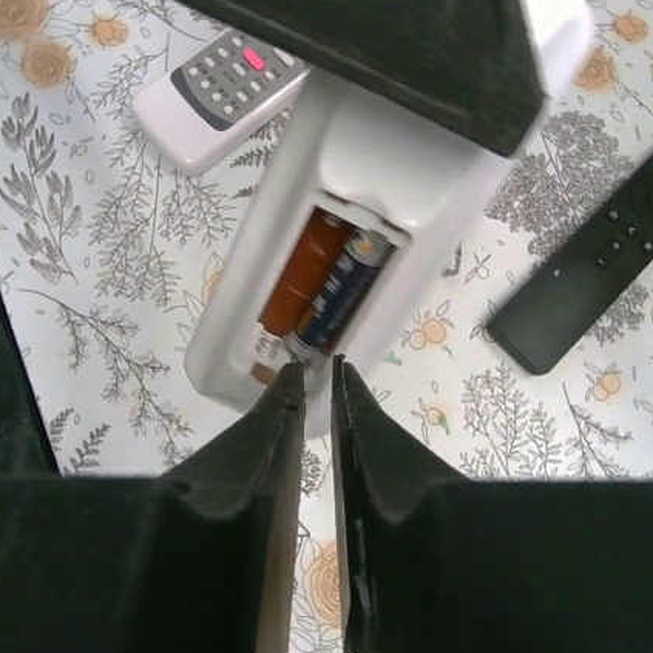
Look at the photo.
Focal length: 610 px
The slim black remote at pixel 558,306 sits on which side of the fingers, left or right?
Right.

how much further does the gripper need to advance to be level with the slim black remote at pixel 558,306
A rough figure will do.
11 centimeters.

what's the side-to-side gap from the fingers to the dark battery
A rough figure will do.
Right 1 centimeter.

Report the distance the white remote at pixel 204,107 lies ahead of the fingertips along the gripper's heading. A rough figure will do.
20 centimeters.

